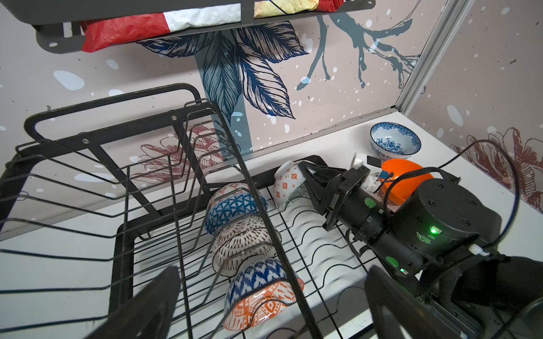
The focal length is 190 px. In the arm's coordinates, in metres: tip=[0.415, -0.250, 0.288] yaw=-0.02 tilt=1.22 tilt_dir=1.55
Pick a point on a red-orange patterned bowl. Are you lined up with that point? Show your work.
Red-orange patterned bowl: at (258, 295)
Where the gripper would land if lowered vertically: (269, 329)
Error right in the image ≈ -0.013 m
Error up in the image ≈ 0.022 m
Image right, in the arm's axes = (cos(yaw), sin(yaw)) = (cos(-0.02), sin(-0.02)) = (1.000, -0.020)
Image up, in the arm's axes = (-sin(yaw), cos(yaw)) = (0.020, 1.000)
Move = error right * image right + error up * image up = -0.013 * (1.000, -0.020) + 0.022 * (0.020, 1.000) = (-0.013, 0.022) m
New position = tip + move = (0.415, -0.250) + (-0.013, 0.022) = (0.402, -0.228) m
Distance to move = sqrt((-0.013)^2 + 0.022^2) = 0.026 m
Lined up (within 0.02 m)? 0.026 >= 0.02, so no
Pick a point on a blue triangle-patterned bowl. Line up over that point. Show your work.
Blue triangle-patterned bowl: at (232, 205)
Where the gripper would land if lowered vertically: (269, 329)
Error right in the image ≈ -0.060 m
Error up in the image ≈ 0.139 m
Image right, in the arm's axes = (cos(yaw), sin(yaw)) = (cos(-0.02), sin(-0.02)) = (1.000, -0.020)
Image up, in the arm's axes = (-sin(yaw), cos(yaw)) = (0.020, 1.000)
Move = error right * image right + error up * image up = -0.060 * (1.000, -0.020) + 0.139 * (0.020, 1.000) = (-0.057, 0.140) m
New position = tip + move = (0.415, -0.250) + (-0.057, 0.140) = (0.358, -0.110) m
Distance to move = sqrt((-0.057)^2 + 0.140^2) = 0.151 m
Lined up before moving (within 0.02 m)? 0.151 >= 0.02, so no
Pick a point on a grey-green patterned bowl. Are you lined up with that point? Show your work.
Grey-green patterned bowl: at (286, 181)
Where the gripper would land if lowered vertically: (269, 329)
Error right in the image ≈ 0.030 m
Error up in the image ≈ 0.187 m
Image right, in the arm's axes = (cos(yaw), sin(yaw)) = (cos(-0.02), sin(-0.02)) = (1.000, -0.020)
Image up, in the arm's axes = (-sin(yaw), cos(yaw)) = (0.020, 1.000)
Move = error right * image right + error up * image up = 0.030 * (1.000, -0.020) + 0.187 * (0.020, 1.000) = (0.034, 0.186) m
New position = tip + move = (0.415, -0.250) + (0.034, 0.186) = (0.449, -0.064) m
Distance to move = sqrt(0.034^2 + 0.186^2) = 0.189 m
Lined up (within 0.02 m)? 0.189 >= 0.02, so no
